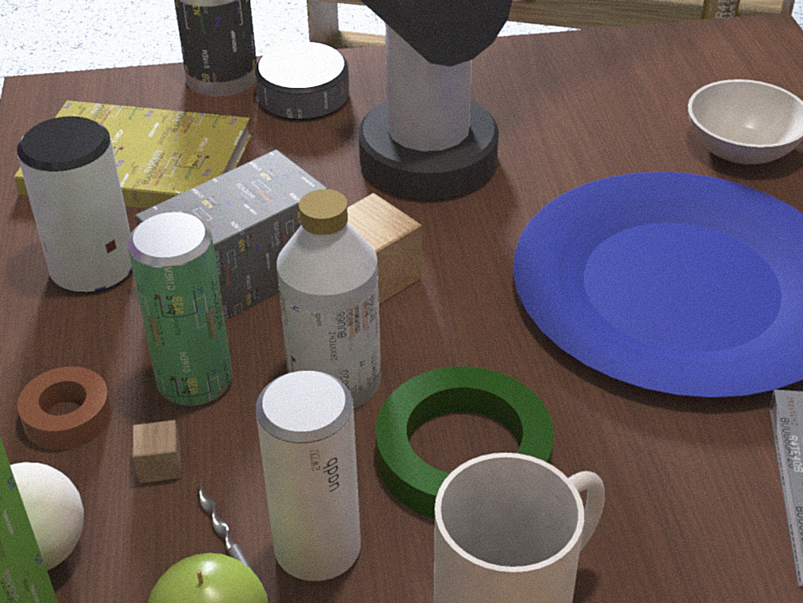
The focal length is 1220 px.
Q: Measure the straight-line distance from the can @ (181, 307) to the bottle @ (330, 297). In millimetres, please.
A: 96 millimeters
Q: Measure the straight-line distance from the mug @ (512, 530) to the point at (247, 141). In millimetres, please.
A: 502 millimeters
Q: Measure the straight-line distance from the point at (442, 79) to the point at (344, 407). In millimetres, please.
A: 386 millimeters
